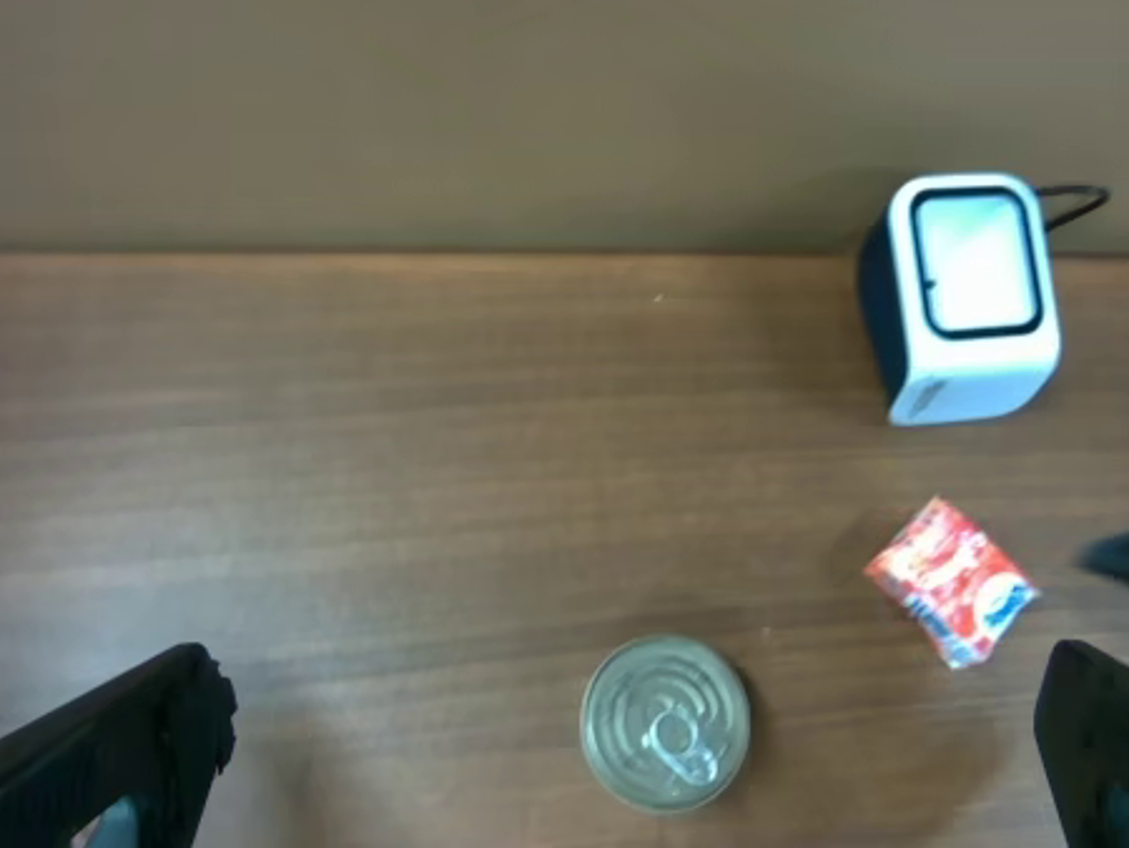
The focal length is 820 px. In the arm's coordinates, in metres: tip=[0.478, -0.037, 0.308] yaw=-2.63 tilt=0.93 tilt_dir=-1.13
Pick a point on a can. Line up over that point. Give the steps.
Can: at (663, 701)
Where the gripper would land: (568, 778)
Gap right in the picture ≈ 0.040 m
Gap up in the picture ≈ 0.031 m
Picture right, in the arm's axes = (cos(yaw), sin(yaw)) = (cos(-2.63), sin(-2.63)) = (-0.872, -0.490)
Picture up, in the arm's axes = (-sin(yaw), cos(yaw)) = (0.490, -0.872)
Move = gap right × picture right + gap up × picture up = 0.040 × (-0.872, -0.490) + 0.031 × (0.490, -0.872) = (-0.020, -0.047) m
Goal = tip + move = (0.478, -0.037) + (-0.020, -0.047) = (0.458, -0.084) m
Distance to move = √((-0.020)² + (-0.047)²) = 0.051 m
Lined up before the move (within 0.02 m)? 0.051 ≥ 0.02, so no
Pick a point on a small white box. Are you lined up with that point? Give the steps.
Small white box: at (952, 279)
Where the gripper would land: (568, 778)
Gap right in the picture ≈ 0.192 m
Gap up in the picture ≈ 0.240 m
Picture right, in the arm's axes = (cos(yaw), sin(yaw)) = (cos(-2.63), sin(-2.63)) = (-0.872, -0.490)
Picture up, in the arm's axes = (-sin(yaw), cos(yaw)) = (0.490, -0.872)
Move = gap right × picture right + gap up × picture up = 0.192 × (-0.872, -0.490) + 0.240 × (0.490, -0.872) = (-0.050, -0.303) m
Goal = tip + move = (0.478, -0.037) + (-0.050, -0.303) = (0.428, -0.340) m
Distance to move = √((-0.050)² + (-0.303)²) = 0.307 m
Lined up (within 0.02 m)? 0.307 ≥ 0.02, so no
